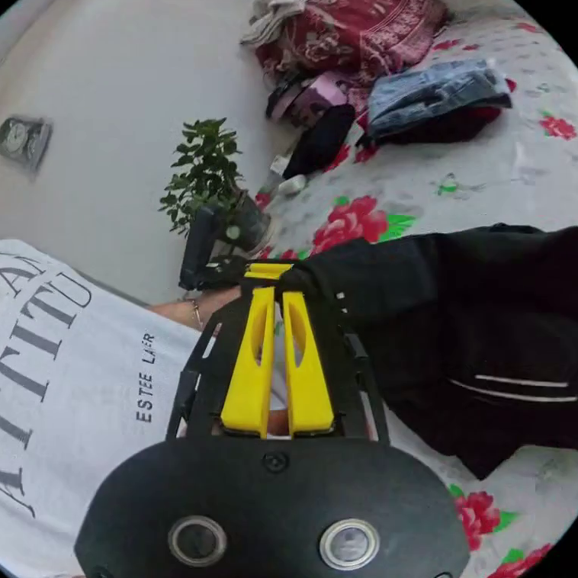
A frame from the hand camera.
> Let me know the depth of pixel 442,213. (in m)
0.260
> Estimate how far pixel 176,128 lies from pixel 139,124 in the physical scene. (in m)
0.166
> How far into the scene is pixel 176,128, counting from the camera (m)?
0.686
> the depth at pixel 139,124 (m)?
0.594
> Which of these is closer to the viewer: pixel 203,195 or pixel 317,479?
pixel 317,479
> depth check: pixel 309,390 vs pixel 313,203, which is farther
pixel 313,203
